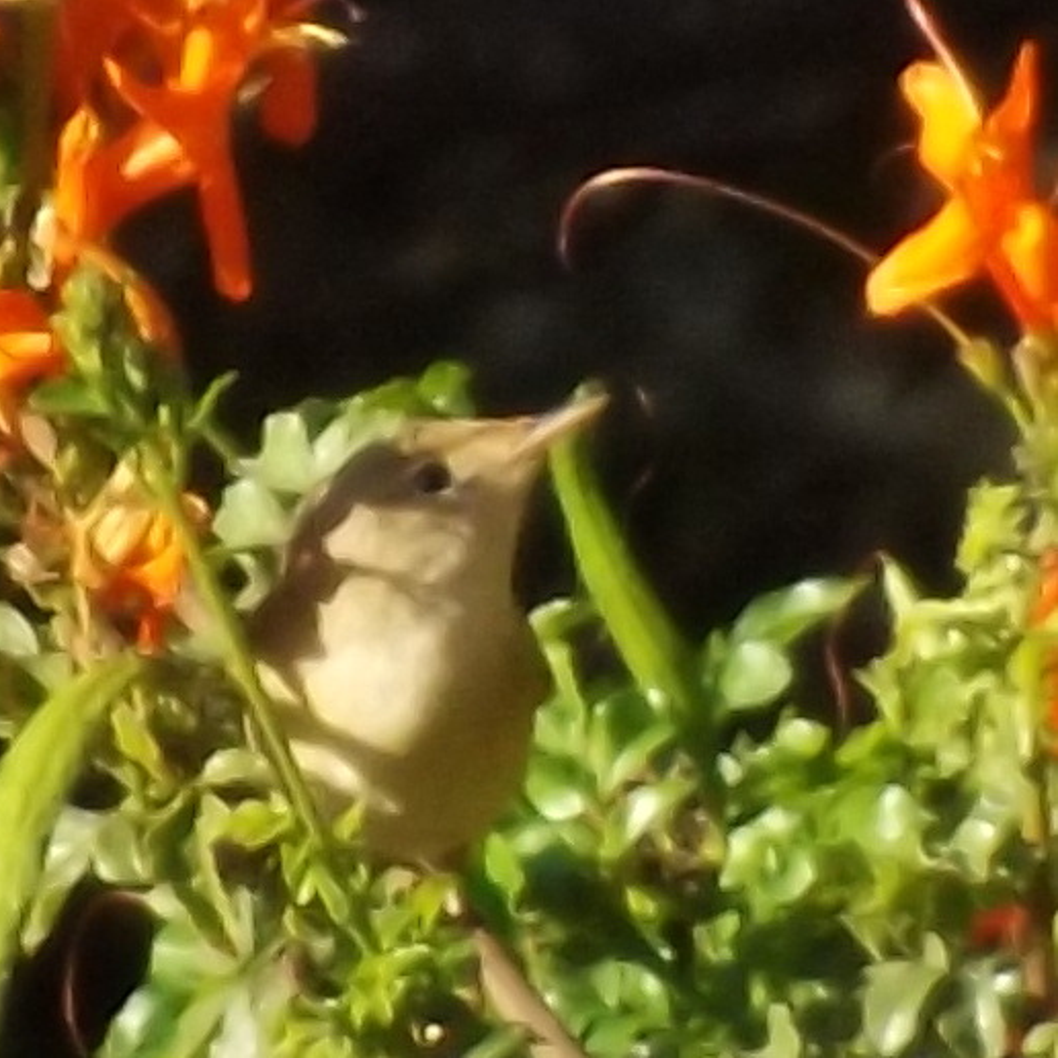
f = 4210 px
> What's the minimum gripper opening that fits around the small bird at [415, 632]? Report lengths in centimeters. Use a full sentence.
The real width of the small bird at [415, 632] is roughly 4.4 centimeters.
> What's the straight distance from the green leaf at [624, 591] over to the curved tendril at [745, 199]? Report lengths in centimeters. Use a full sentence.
Going straight from the green leaf at [624, 591] to the curved tendril at [745, 199] covers 6.9 centimeters.
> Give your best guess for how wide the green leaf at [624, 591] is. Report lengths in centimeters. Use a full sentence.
The real width of the green leaf at [624, 591] is roughly 1.0 centimeters.
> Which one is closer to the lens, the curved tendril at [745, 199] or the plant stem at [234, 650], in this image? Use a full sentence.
The nearer to the camera, of the curved tendril at [745, 199] and the plant stem at [234, 650], is the plant stem.
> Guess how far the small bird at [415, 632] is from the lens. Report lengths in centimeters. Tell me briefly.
The small bird at [415, 632] sits 65.8 centimeters from the camera.
